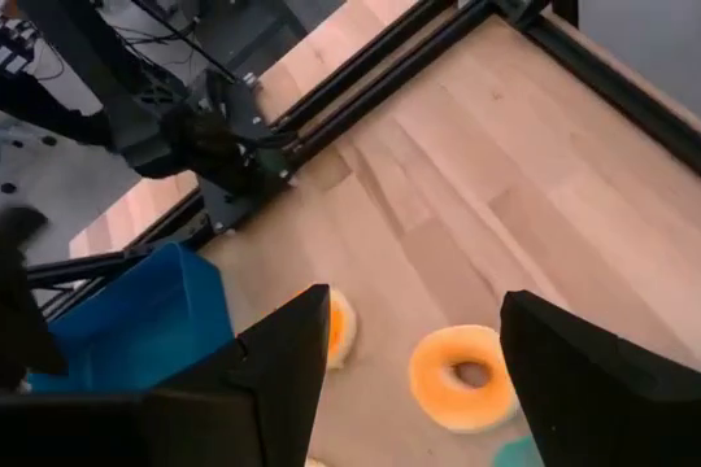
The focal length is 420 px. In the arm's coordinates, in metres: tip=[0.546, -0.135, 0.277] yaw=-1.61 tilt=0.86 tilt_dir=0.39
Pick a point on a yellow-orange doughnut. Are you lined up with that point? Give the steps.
Yellow-orange doughnut: at (465, 378)
Going straight down, the gripper lands at: (541, 378)
Gap right in the image ~ -0.059 m
Gap up in the image ~ 0.001 m
Image right, in the arm's axes = (cos(yaw), sin(yaw)) = (cos(-1.61), sin(-1.61)) = (-0.039, -0.999)
Image up, in the arm's axes = (-sin(yaw), cos(yaw)) = (0.999, -0.039)
Move = gap right * image right + gap up * image up = -0.059 * (-0.039, -0.999) + 0.001 * (0.999, -0.039) = (0.003, 0.059) m
New position = tip + move = (0.546, -0.135) + (0.003, 0.059) = (0.549, -0.076) m
Length of the move = sqrt(0.003**2 + 0.059**2) = 0.059 m
Lined up (within 0.02 m)? 0.059 >= 0.02, so no
